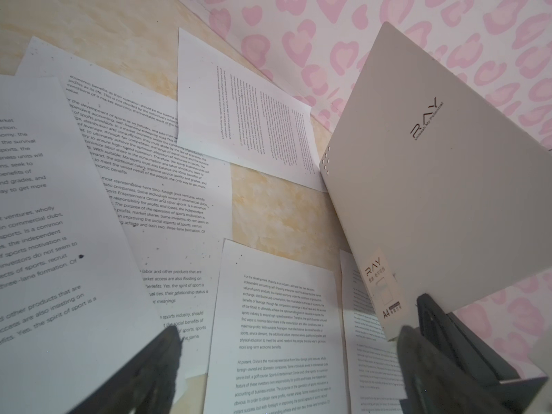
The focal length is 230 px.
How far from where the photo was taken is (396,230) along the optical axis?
0.274m

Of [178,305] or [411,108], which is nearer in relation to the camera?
[178,305]

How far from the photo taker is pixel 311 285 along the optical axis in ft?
1.135

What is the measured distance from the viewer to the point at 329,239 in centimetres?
41.4

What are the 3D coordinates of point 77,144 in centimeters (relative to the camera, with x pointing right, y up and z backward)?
(-18.3, 5.4, -22.4)

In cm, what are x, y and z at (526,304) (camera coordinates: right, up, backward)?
(68.2, -24.7, -59.3)

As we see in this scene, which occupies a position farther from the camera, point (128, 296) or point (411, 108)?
point (411, 108)

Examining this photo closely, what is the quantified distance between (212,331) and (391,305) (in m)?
0.212

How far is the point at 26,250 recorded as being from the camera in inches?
7.04

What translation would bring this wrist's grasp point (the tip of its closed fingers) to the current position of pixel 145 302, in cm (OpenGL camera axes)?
(-12.0, -2.9, -11.8)

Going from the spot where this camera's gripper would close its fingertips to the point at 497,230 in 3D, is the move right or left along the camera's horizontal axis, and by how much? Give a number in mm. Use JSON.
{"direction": "right", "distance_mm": 171}

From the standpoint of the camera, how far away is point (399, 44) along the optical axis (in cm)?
25.9

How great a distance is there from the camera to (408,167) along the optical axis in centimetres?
25.5

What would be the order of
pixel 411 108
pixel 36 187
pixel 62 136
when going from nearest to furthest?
pixel 36 187 < pixel 62 136 < pixel 411 108

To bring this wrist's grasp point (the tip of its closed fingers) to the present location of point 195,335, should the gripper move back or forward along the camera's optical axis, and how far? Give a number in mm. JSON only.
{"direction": "forward", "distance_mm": 133}

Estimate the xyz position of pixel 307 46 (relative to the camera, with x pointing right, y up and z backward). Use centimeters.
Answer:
(6.5, 30.5, -46.7)

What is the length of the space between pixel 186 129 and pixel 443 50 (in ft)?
1.724

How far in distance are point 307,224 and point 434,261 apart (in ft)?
0.653

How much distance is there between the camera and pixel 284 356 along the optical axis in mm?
278

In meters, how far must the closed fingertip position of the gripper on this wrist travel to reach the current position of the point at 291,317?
0.228

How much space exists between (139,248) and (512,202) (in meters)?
0.313

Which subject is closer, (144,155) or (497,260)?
(497,260)

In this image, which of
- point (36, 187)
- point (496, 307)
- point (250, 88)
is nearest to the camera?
point (36, 187)

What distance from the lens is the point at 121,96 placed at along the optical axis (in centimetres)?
27.0

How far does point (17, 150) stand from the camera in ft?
0.644

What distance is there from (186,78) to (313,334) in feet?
1.261

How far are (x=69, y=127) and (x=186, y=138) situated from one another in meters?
0.110
